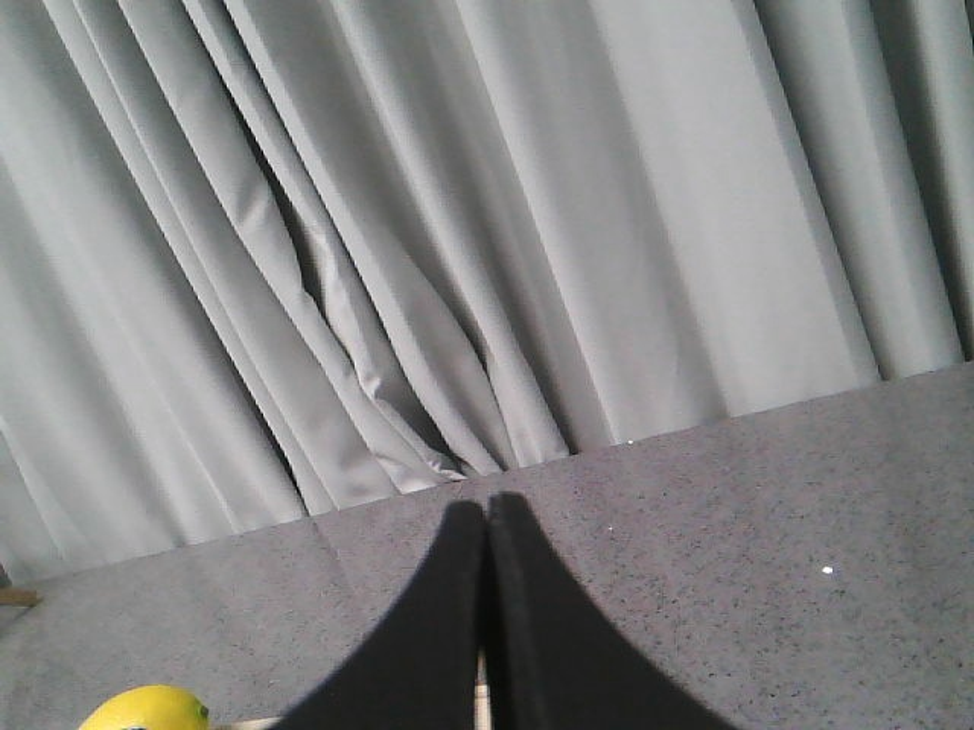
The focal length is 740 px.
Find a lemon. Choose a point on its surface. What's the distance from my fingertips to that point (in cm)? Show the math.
Where the fingertips would meet: pixel (497, 551), depth ≈ 11.7 cm
Lemon: pixel (154, 706), depth ≈ 47.8 cm
Forward = object depth - fingertip depth = 47.8 - 11.7 = 36.1 cm
Right of the fingertips ≈ -21.6 cm
Down from the fingertips ≈ 19.6 cm
Distance = √(forward² + right² + down²) = √(36.1² + (-21.6)² + 19.6²) = 46.4 cm
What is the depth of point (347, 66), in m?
0.686
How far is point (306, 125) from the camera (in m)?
0.674
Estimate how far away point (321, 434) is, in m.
0.821
